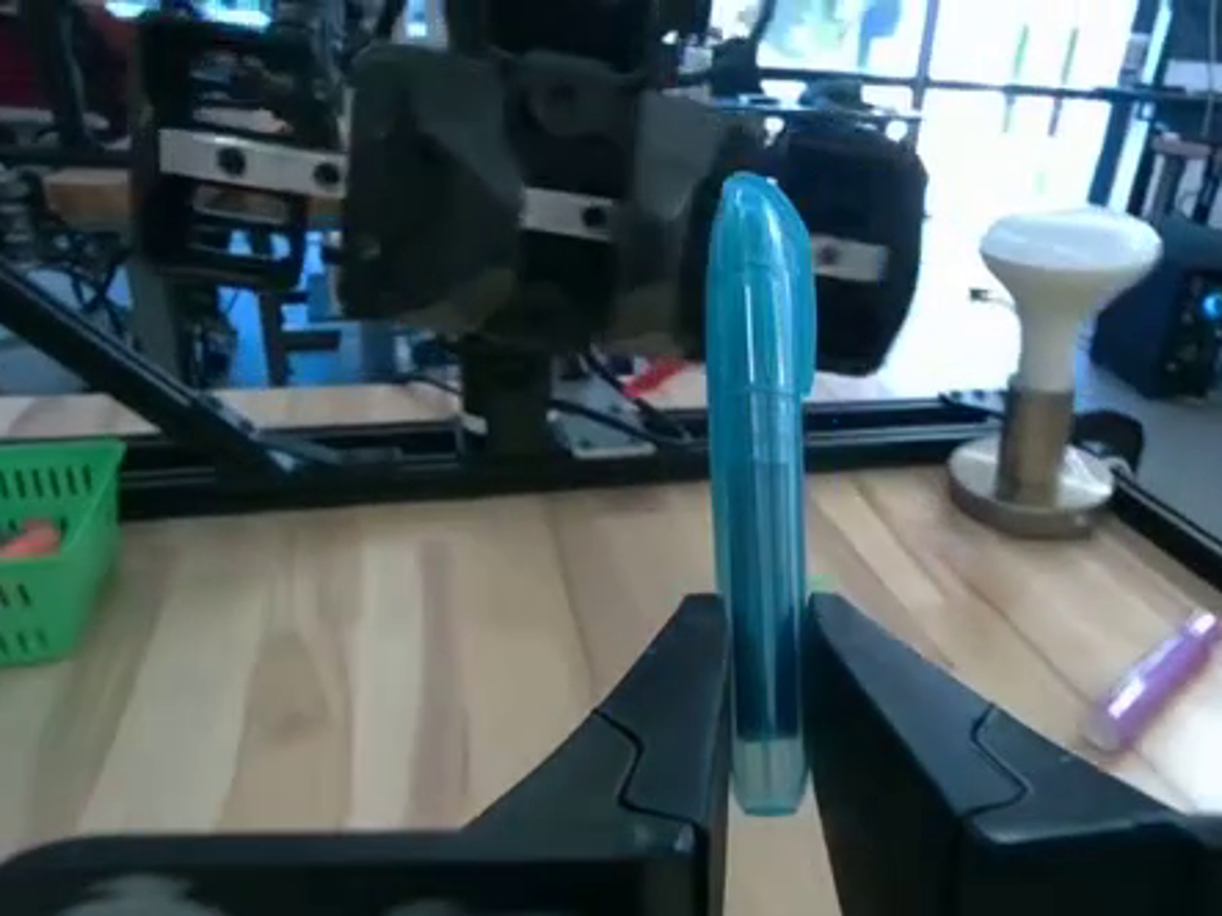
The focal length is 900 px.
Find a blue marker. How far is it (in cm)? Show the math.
Pixel: (759, 263)
Opposite edges: (761, 177), (761, 812)
Apparent size = 812 − 177 = 635 px
Real size ≈ 8.0 cm
Depth = focal length × real size / apparent size = 900 × 8.0 / 635 = 11.3 cm
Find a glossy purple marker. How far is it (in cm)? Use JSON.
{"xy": [1157, 677], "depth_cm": 39.6}
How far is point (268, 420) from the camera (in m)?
0.575
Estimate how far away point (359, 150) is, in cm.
18.5
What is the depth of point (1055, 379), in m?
0.516
